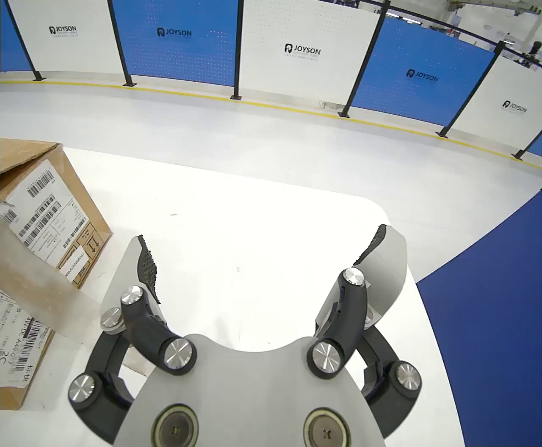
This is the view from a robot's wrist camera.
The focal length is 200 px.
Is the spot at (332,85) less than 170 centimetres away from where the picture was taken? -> No
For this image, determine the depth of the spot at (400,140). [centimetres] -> Roughly 246.1 centimetres.
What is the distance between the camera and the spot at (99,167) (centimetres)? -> It's about 43.3 centimetres away.
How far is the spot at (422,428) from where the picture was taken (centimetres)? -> That's 20.5 centimetres.
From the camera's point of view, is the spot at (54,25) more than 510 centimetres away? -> No
